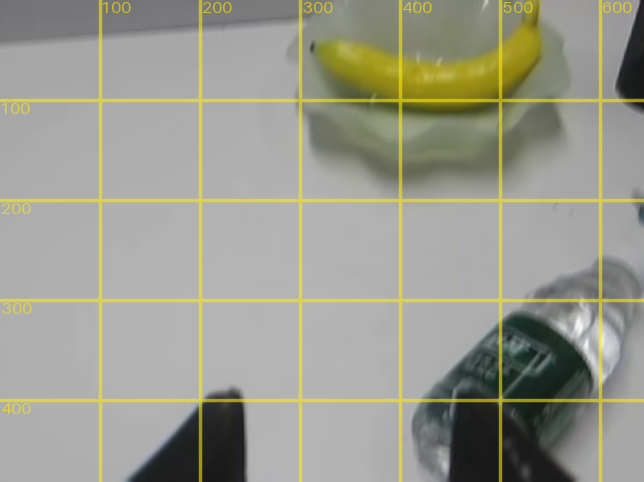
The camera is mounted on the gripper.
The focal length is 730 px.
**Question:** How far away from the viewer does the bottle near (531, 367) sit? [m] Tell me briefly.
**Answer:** Close to 0.348 m.

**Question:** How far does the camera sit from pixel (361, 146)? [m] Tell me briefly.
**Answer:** Maybe 0.562 m.

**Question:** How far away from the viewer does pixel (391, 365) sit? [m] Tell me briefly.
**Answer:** About 0.419 m.

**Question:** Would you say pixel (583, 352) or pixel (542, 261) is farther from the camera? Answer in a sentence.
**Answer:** Pixel (542, 261) sits farther back.

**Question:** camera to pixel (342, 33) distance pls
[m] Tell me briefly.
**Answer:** 0.611 m.

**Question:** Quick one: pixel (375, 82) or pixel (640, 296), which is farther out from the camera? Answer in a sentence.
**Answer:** That's pixel (375, 82).

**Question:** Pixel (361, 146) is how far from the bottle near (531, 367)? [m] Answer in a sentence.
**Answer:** My estimate is 0.261 m.

